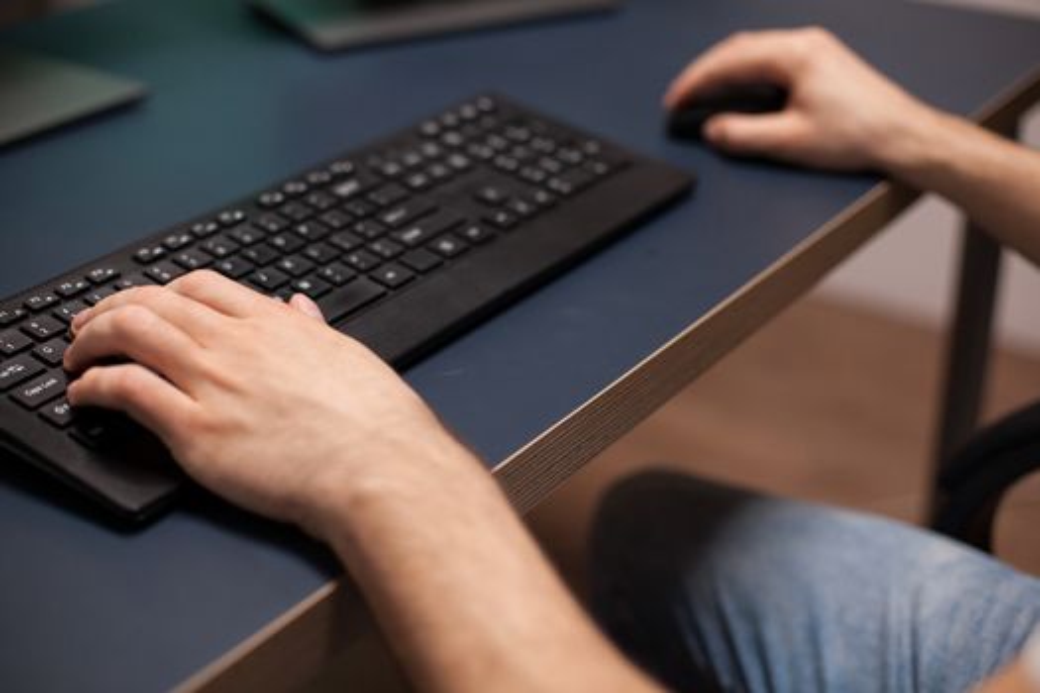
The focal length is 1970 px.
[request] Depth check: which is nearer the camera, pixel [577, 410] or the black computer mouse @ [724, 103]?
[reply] pixel [577, 410]
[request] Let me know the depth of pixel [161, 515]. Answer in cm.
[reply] 90.5 cm
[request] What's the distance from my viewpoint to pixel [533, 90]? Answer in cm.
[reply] 134.2 cm
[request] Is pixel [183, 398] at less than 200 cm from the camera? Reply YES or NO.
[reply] YES
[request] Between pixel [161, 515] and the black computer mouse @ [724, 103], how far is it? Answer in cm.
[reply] 54.7 cm
